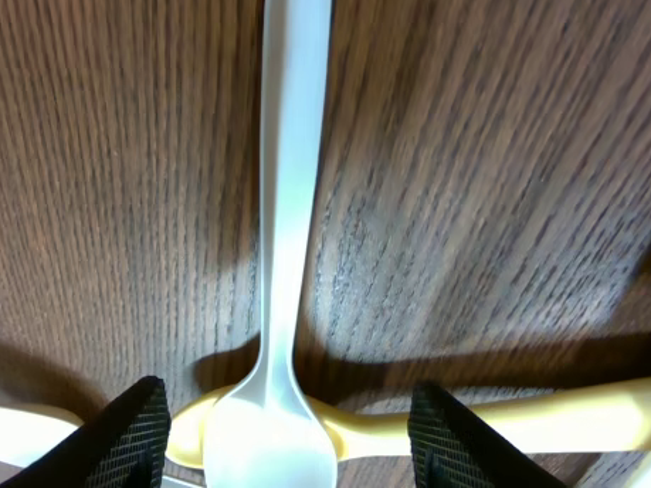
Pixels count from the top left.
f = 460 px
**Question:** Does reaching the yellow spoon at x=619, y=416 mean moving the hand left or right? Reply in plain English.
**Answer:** Easy: right.

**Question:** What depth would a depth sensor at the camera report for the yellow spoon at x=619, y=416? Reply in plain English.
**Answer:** Maybe 3.5 inches.

